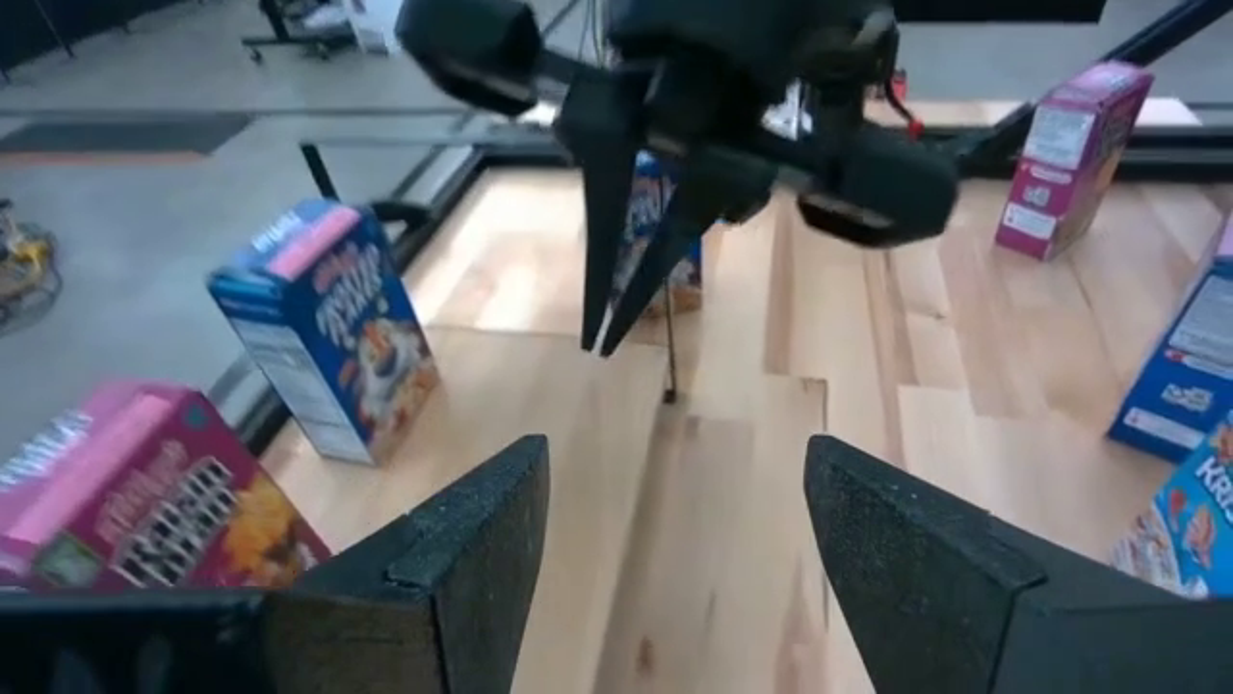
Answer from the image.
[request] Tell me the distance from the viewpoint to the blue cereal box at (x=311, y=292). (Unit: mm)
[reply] 275 mm
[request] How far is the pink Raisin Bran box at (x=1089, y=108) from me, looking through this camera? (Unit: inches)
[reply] 16.1 in
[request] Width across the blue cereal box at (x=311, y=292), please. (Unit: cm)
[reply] 7.7 cm
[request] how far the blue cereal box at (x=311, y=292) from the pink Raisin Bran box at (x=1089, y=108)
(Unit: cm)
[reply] 48.7 cm
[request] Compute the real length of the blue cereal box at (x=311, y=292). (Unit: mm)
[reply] 127 mm
